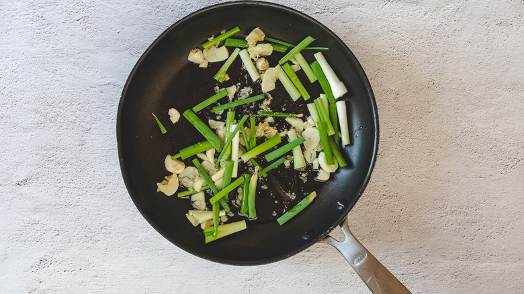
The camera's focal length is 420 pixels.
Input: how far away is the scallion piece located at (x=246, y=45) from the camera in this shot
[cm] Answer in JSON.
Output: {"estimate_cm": 45.4}
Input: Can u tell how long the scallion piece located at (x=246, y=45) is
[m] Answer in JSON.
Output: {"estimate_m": 0.068}
